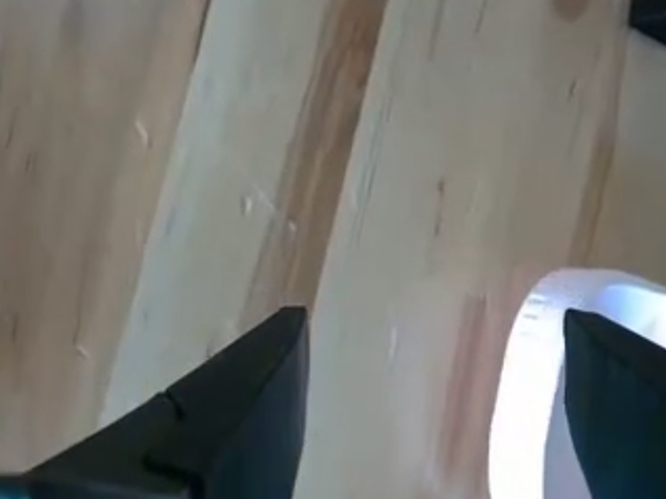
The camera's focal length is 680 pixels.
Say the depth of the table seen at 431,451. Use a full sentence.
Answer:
Judging by eye, the table seen at 431,451 is 19.4cm from the camera.
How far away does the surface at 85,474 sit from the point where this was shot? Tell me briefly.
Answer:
The depth of the surface at 85,474 is 5.7cm.
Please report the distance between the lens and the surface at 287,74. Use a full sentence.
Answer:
From the viewpoint of this photo, the surface at 287,74 is 16.3cm away.
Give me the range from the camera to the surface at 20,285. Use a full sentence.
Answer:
In camera coordinates, the surface at 20,285 has a depth of 13.9cm.
